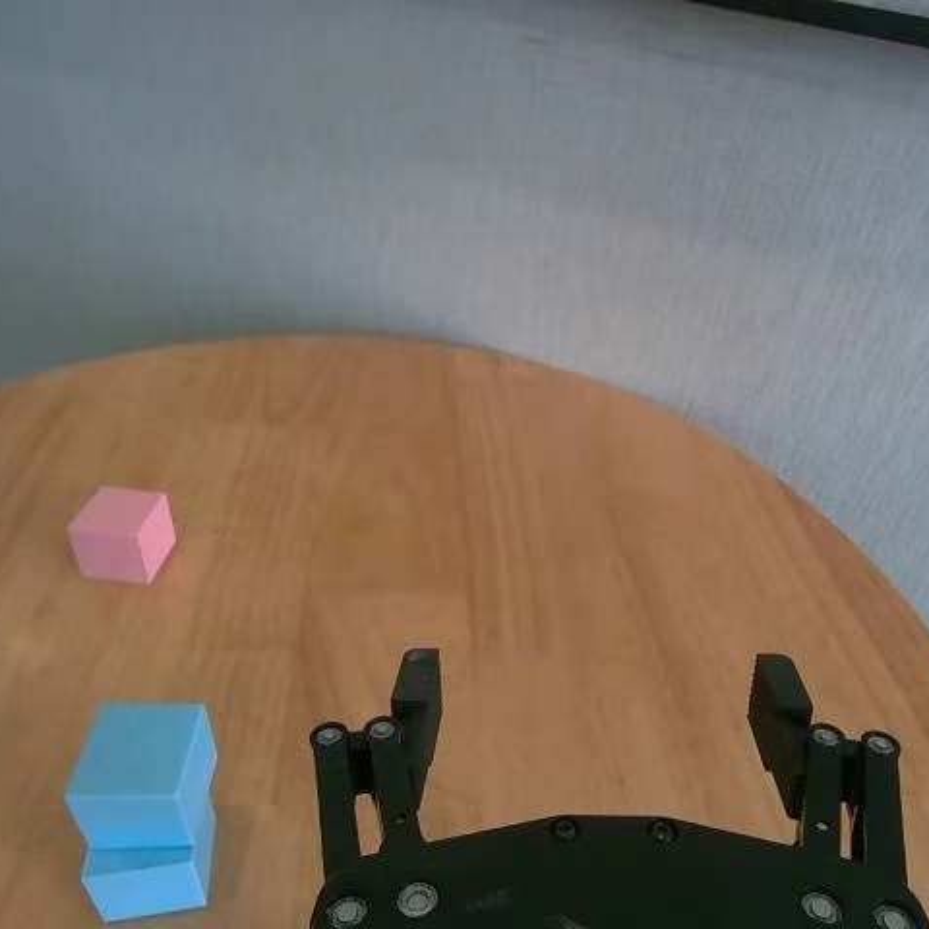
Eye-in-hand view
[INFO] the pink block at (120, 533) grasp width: 45mm
